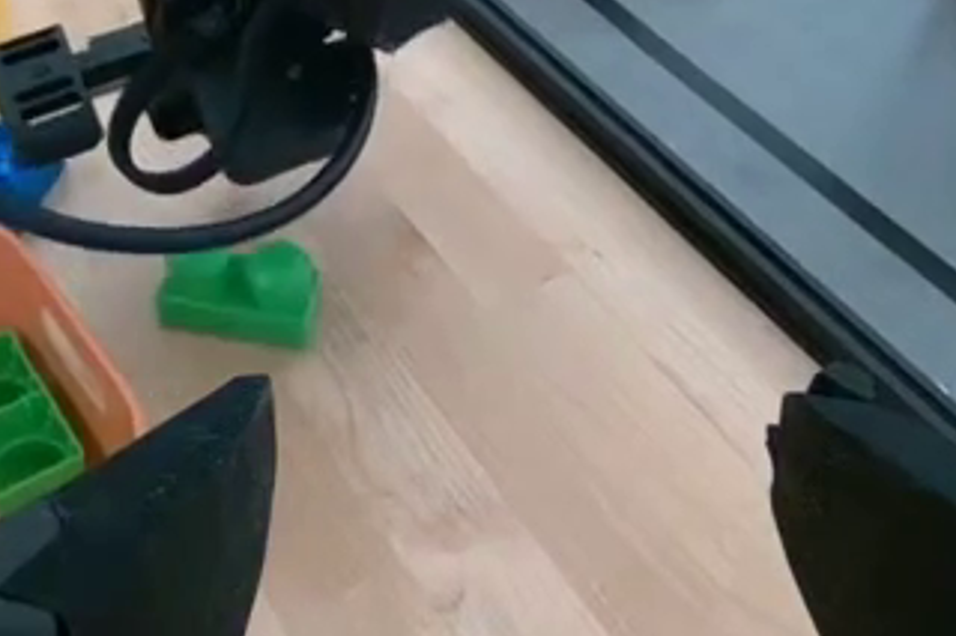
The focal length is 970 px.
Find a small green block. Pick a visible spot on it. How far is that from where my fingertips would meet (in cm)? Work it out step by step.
Where the fingertips would meet: pixel (514, 410), depth: about 10.9 cm
Small green block: pixel (234, 297), depth: about 39.0 cm
Ahead = object depth - fingertip depth = 39.0 - 10.9 = 28.1 cm
Right of the fingertips: about -8.5 cm
Down from the fingertips: about 0.2 cm
Straight-line distance = sqrt(ahead^2 + right^2 + down^2) = sqrt(28.1^2 + (-8.5)^2 + 0.2^2) = 29.4 cm
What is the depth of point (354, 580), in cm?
33.2
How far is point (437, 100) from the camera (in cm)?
52.1
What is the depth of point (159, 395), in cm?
37.6
